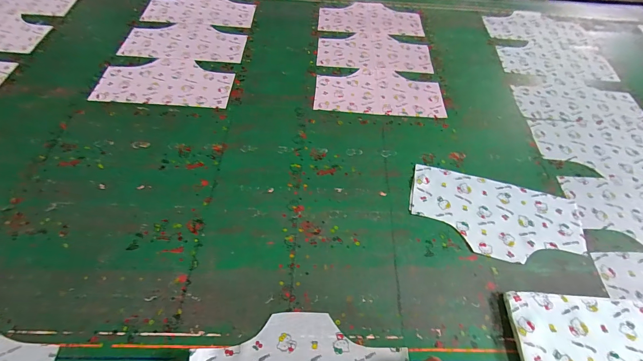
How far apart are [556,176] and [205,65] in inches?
35.02

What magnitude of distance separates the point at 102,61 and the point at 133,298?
653mm

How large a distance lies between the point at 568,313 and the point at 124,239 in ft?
2.478

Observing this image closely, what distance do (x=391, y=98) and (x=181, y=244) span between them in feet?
1.918

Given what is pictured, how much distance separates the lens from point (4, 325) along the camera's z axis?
0.461 m

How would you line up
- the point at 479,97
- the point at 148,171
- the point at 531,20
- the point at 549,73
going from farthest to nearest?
the point at 531,20
the point at 549,73
the point at 479,97
the point at 148,171

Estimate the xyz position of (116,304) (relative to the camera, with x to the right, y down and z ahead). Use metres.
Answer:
(-0.324, 0.197, 0.475)

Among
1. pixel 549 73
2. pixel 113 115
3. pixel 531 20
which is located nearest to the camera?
pixel 113 115

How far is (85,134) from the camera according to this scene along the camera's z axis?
653 millimetres

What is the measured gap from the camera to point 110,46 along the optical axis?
2.710 feet

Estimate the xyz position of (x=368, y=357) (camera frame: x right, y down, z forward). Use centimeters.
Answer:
(7.0, 26.5, 45.0)

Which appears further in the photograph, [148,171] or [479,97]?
[479,97]

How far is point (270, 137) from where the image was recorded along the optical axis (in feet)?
2.185

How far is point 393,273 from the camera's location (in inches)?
20.44

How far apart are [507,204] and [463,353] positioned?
1.011 feet

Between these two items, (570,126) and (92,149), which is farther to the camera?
(570,126)

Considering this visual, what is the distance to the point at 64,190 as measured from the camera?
574mm

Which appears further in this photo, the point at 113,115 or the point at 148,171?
the point at 113,115

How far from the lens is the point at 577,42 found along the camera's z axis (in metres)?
0.988

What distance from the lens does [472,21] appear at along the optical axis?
1.028 m

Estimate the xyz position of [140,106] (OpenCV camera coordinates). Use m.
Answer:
(-0.424, -0.174, 0.705)

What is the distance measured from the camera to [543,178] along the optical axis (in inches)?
25.71

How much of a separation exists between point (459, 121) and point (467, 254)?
339 millimetres
